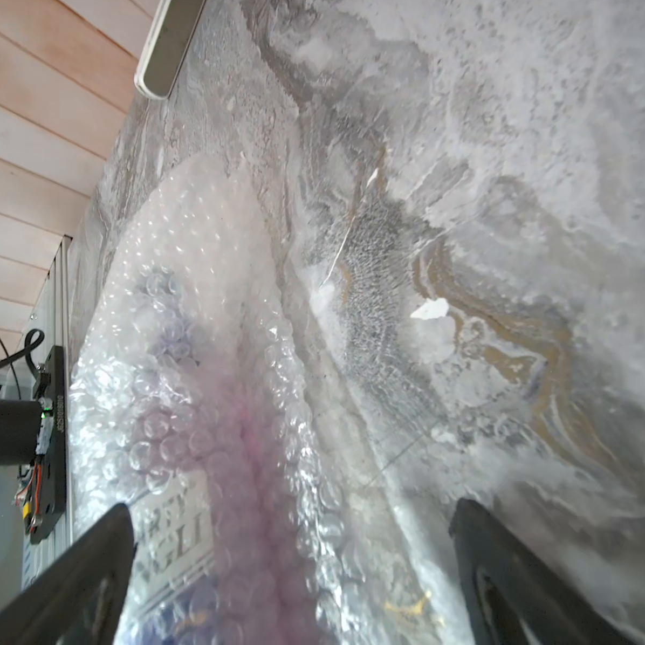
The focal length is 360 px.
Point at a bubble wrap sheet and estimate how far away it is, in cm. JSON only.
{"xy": [190, 414], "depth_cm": 14.9}
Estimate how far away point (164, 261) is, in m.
0.180
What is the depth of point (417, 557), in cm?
11.0
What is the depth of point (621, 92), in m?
0.097
